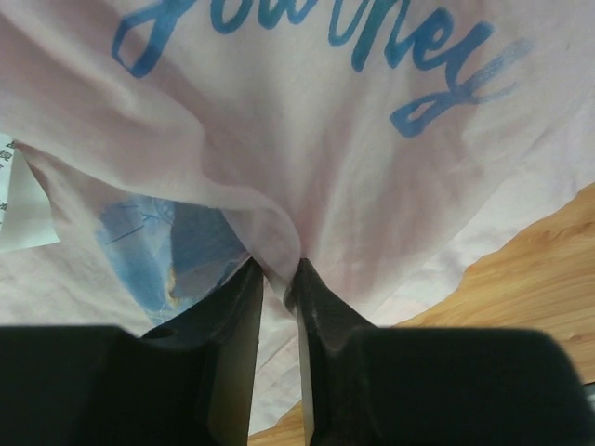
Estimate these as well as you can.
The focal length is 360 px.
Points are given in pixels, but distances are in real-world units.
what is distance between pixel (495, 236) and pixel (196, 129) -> Just about 15.6 centimeters.
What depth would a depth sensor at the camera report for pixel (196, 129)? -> 12.1 centimeters.
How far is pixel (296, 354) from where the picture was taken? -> 21.4 centimeters, roughly.
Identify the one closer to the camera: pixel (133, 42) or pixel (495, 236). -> Pixel (133, 42), it seems.
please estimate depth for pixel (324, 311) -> It's roughly 8.9 centimeters from the lens.
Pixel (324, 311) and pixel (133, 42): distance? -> About 9.3 centimeters.
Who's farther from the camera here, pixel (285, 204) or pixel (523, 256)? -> I'd go with pixel (523, 256).
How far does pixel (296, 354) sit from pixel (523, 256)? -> Close to 14.1 centimeters.
